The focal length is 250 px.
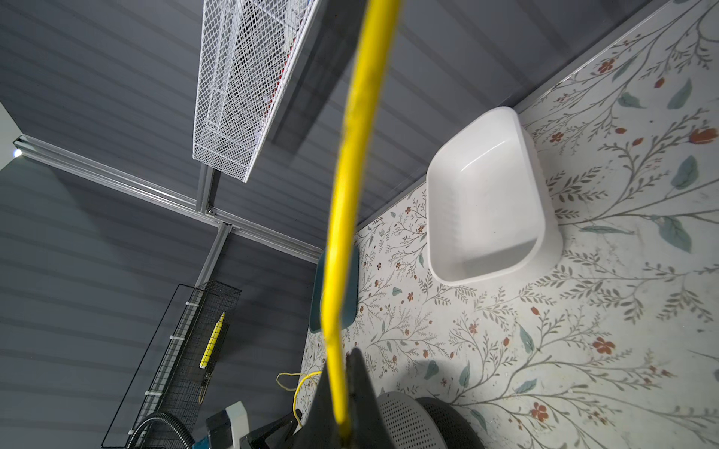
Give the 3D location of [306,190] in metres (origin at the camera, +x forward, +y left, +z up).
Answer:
(0.738, 0.117, 0.079)

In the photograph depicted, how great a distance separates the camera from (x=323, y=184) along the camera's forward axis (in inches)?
27.80

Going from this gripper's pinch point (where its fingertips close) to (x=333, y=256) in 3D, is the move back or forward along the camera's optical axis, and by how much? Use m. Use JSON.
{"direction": "back", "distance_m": 0.046}

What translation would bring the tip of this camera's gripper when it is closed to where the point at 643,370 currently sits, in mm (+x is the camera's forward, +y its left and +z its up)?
(120, -254, -70)

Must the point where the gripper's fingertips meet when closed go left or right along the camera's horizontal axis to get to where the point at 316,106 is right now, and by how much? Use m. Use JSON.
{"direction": "left", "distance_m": 0.059}

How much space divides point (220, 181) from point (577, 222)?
0.806m

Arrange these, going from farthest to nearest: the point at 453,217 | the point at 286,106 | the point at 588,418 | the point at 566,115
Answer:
the point at 286,106
the point at 453,217
the point at 566,115
the point at 588,418

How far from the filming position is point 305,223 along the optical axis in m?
0.893

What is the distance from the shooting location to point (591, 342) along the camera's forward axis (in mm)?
247

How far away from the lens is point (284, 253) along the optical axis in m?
0.992

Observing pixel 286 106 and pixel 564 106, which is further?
pixel 286 106

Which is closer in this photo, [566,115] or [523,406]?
[523,406]

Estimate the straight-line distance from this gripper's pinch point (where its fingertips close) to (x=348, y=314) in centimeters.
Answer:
55.1

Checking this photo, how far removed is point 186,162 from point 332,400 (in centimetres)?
80.3

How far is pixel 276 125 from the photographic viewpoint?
0.563 m

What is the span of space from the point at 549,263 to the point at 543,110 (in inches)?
9.10

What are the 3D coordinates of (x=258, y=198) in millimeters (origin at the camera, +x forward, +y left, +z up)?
(809, 283, 61)

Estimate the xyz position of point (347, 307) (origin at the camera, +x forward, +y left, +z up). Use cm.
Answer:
(62.3, -0.2, -20.5)

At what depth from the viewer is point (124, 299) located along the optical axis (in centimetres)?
69.7

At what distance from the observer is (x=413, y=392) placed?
407 millimetres

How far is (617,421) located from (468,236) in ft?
0.800

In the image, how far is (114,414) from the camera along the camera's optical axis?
608 mm

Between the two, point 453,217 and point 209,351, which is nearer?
point 453,217

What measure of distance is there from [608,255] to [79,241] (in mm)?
1099

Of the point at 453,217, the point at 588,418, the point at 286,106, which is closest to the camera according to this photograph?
the point at 588,418

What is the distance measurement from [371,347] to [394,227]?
261mm

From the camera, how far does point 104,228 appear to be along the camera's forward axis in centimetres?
73.6
